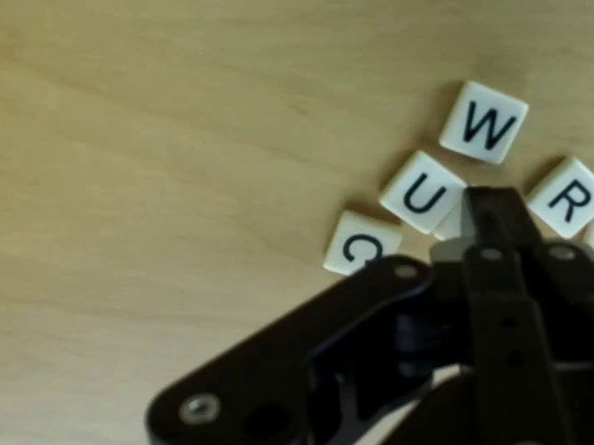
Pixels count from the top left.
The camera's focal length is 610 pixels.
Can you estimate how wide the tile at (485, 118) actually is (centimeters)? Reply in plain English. The tile at (485, 118) measures 1.9 centimetres across.
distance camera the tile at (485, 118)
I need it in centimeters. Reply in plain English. In this image, the depth of the tile at (485, 118) is roughly 16.2 centimetres.
